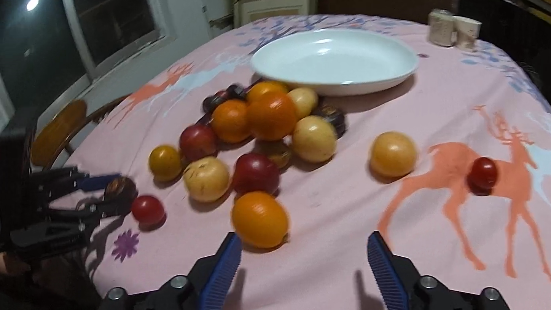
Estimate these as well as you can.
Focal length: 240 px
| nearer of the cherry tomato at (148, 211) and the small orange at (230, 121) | the cherry tomato |
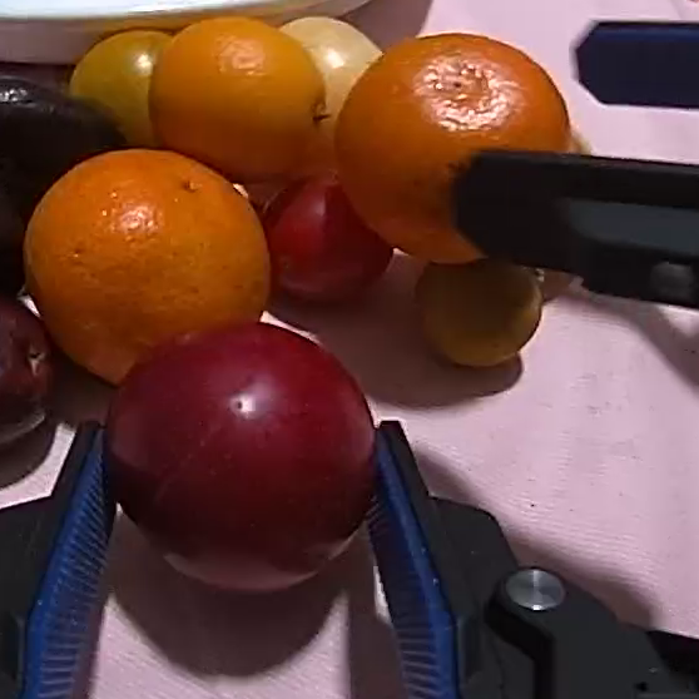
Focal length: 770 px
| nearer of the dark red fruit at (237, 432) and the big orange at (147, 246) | the dark red fruit |
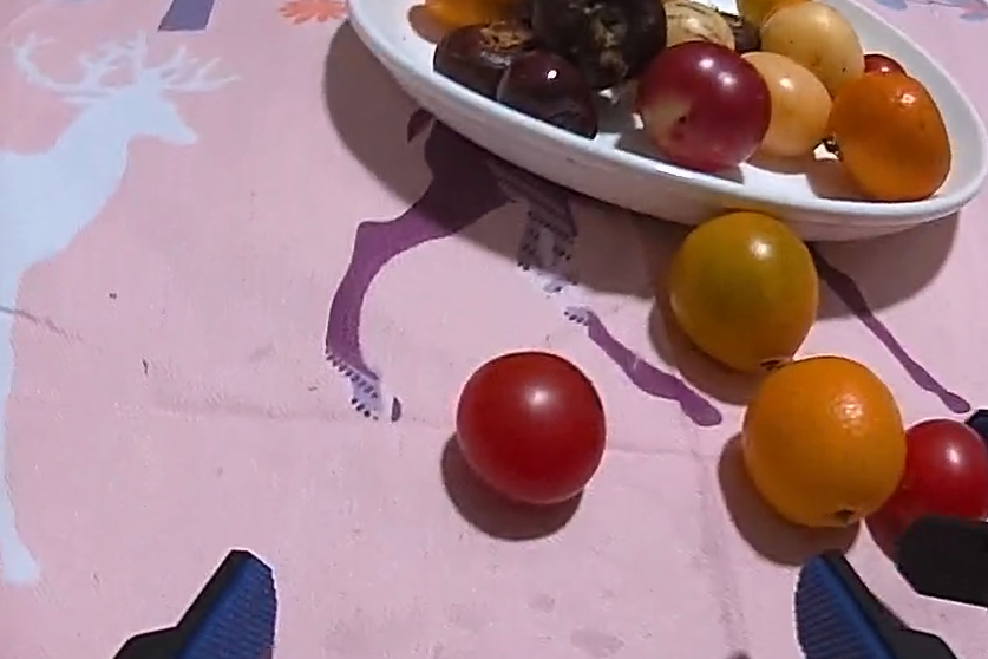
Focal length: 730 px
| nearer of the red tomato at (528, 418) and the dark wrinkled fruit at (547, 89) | the red tomato |
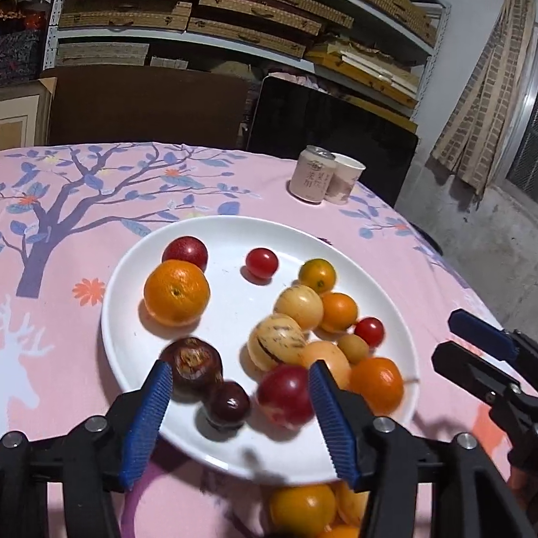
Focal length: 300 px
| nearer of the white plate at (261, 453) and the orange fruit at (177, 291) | the white plate |
